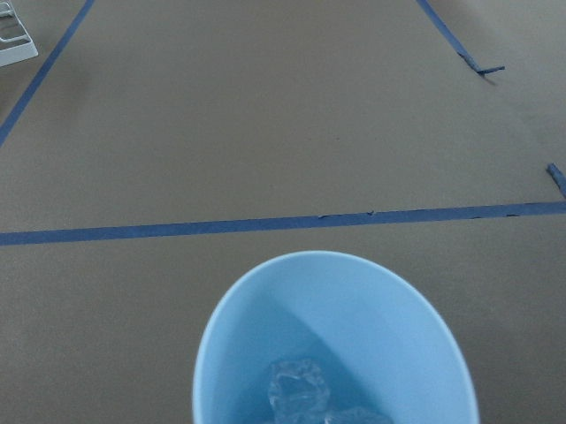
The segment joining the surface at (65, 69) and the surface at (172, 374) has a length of thirty-three centimetres.
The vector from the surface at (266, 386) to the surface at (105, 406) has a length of seven centimetres.
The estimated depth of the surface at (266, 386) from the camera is eighteen centimetres.
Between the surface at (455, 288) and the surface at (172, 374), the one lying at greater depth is the surface at (455, 288).
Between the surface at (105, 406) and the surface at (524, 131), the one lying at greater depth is the surface at (524, 131).
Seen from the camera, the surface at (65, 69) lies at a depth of thirty-nine centimetres.
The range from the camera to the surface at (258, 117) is thirty-three centimetres.
